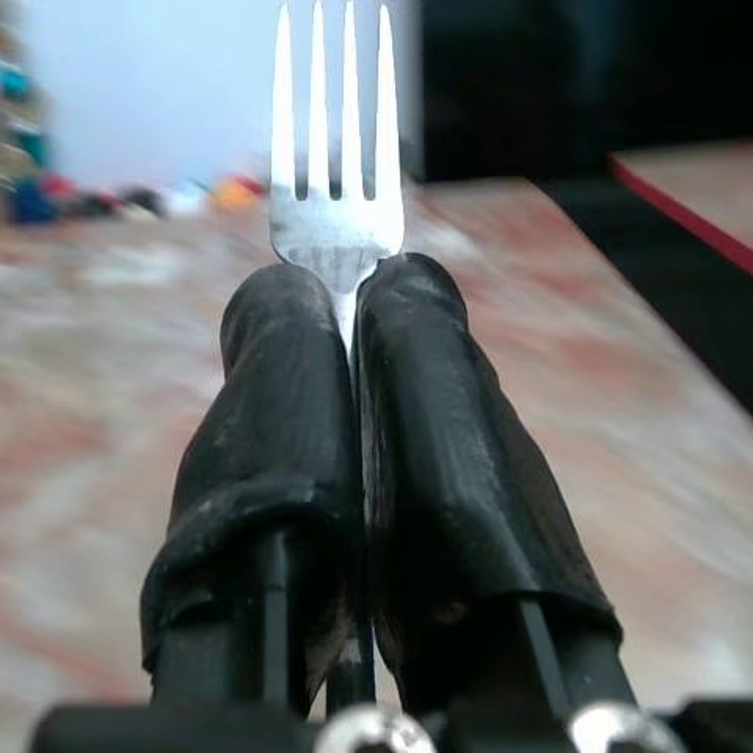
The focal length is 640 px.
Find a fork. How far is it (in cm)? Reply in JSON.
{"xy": [339, 236], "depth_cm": 10.4}
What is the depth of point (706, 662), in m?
0.219
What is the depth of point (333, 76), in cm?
11.3
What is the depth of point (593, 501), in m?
0.295
